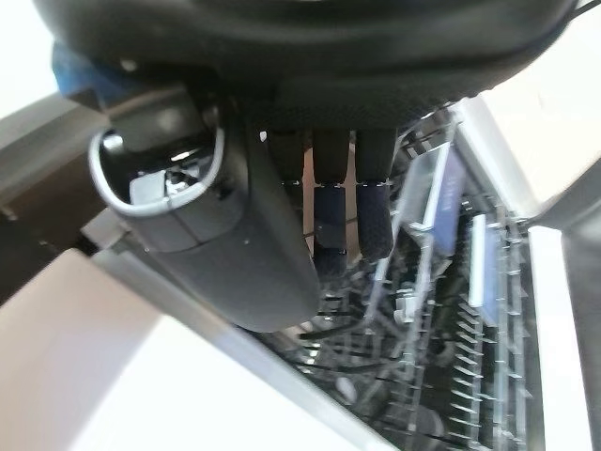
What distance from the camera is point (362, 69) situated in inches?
1.97

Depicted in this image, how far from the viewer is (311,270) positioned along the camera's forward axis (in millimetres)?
95

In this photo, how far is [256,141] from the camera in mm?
62

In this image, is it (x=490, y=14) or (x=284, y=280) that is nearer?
(x=490, y=14)

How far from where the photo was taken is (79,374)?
0.090m

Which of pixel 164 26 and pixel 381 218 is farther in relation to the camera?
pixel 381 218

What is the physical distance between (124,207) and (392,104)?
0.057m

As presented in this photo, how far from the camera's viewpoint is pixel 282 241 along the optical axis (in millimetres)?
74

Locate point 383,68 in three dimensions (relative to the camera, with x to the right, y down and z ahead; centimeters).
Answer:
(1.5, -2.9, 5.0)

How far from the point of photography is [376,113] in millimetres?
64

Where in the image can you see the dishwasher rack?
[470, 301]

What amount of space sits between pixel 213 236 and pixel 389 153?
92 millimetres

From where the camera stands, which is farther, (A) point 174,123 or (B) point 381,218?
(B) point 381,218

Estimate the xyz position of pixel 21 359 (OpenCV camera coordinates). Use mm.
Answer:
(-82, 37, 83)

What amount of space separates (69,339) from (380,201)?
12.7 centimetres

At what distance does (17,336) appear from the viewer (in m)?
0.084

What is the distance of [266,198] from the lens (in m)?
0.065

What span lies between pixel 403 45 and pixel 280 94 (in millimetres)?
22
